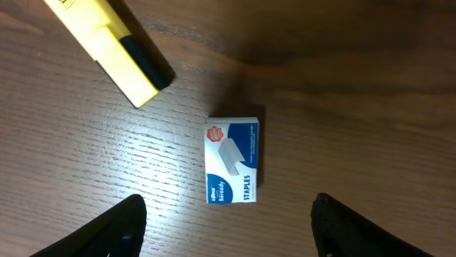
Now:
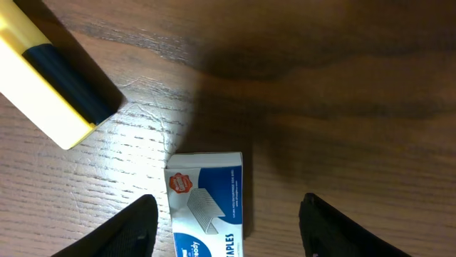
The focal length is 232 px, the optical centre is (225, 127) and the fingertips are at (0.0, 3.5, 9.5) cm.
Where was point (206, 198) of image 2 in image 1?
[232, 146]
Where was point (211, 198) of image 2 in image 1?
[235, 146]
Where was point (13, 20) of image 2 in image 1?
[113, 18]
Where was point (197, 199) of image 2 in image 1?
[226, 146]
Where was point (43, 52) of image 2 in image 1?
[130, 40]
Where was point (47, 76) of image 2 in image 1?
[132, 55]
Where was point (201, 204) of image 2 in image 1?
[228, 150]
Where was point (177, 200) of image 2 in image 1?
[211, 147]
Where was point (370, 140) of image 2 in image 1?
[348, 111]
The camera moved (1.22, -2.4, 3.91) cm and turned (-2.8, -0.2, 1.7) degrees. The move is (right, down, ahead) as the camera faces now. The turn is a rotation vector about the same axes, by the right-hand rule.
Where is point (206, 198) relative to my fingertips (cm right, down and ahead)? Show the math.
Same point in image 1: (232, 146)
Lens distortion: small
Corrected for the turn = (232, 146) rotated by (2.8, 0.2, -1.7) degrees = (233, 134)
Disparity in y = 134 - 198 = -64 px
Pixels from centre = 134 - 127 = 7 px
Depth = (focal length · move down - pixels from centre · move ahead) / disparity = (232 · (-2.4) - 7 · 3.91) / (-64) = (-556.8 - 27.37) / (-64) = -584.17 / (-64) = 9.1 cm
Right of the camera = (x - centre x) · depth / focal length = (206 - 225) · 9.1 / 232 = -0.7 cm
Down from the camera = (y - centre y) · depth / focal length = (198 - 127) · 9.1 / 232 = 2.8 cm
Offset = (right, down, depth) - fingertips = (-0.7, 2.8, 9.1) - (0.0, 3.5, 9.5) = (-0.7, -0.7, -0.4) cm
Is that point where the fingertips would close? yes
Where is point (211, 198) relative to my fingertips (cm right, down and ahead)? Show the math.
Same point in image 1: (235, 146)
Lens distortion: small
Corrected for the turn = (235, 146) rotated by (2.8, 0.2, -1.7) degrees = (236, 134)
Disparity in y = 134 - 198 = -64 px
Pixels from centre = 134 - 127 = 7 px
Depth = (focal length · move down - pixels from centre · move ahead) / disparity = (232 · (-2.4) - 7 · 3.91) / (-64) = (-556.8 - 27.37) / (-64) = -584.17 / (-64) = 9.1 cm
Right of the camera = (x - centre x) · depth / focal length = (211 - 225) · 9.1 / 232 = -0.5 cm
Down from the camera = (y - centre y) · depth / focal length = (198 - 127) · 9.1 / 232 = 2.8 cm
Offset = (right, down, depth) - fingertips = (-0.5, 2.8, 9.1) - (0.0, 3.5, 9.5) = (-0.5, -0.7, -0.4) cm
Is that point where the fingertips would close? yes
